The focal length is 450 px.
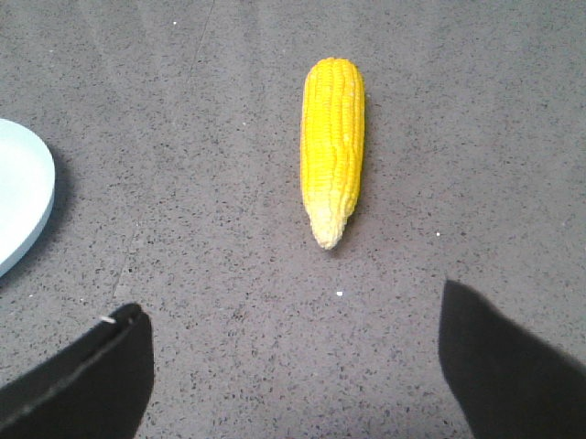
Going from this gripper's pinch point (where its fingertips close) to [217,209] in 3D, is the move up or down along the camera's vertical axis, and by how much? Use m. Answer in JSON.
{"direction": "up", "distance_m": 0.031}

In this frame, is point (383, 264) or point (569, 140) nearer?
point (383, 264)

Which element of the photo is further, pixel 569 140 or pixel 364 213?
pixel 569 140

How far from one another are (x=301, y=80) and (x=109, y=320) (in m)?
0.375

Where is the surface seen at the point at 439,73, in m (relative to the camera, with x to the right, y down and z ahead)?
(0.146, -0.132, 0.443)

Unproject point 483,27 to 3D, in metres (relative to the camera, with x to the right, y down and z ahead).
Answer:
(0.210, -0.196, 0.493)

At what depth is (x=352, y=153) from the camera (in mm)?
323

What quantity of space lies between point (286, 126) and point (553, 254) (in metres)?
0.229

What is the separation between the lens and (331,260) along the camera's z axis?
1.024 ft

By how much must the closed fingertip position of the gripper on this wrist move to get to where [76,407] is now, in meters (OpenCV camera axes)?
(-0.040, 0.003, -0.037)

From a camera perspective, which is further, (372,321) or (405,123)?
(405,123)

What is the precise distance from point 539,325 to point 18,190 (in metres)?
0.380

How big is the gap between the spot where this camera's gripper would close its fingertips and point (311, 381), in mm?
160

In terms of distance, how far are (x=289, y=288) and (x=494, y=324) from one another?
21.1 cm

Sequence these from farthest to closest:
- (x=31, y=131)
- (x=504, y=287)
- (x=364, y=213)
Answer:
1. (x=31, y=131)
2. (x=364, y=213)
3. (x=504, y=287)

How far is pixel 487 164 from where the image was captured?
366 millimetres

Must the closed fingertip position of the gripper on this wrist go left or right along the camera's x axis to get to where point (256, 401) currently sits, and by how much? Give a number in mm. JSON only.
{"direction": "left", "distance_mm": 22}

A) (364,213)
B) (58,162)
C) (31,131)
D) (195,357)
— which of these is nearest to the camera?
(195,357)

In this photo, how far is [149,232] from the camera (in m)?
0.330

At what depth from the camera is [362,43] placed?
479 millimetres

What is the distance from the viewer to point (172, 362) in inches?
10.63

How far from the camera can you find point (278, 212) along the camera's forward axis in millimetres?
339

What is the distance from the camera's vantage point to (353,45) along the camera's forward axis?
18.77 inches

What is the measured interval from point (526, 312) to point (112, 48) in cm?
45.3

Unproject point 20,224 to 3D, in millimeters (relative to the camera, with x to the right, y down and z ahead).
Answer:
(-194, 11, 328)

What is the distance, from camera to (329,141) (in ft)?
1.061
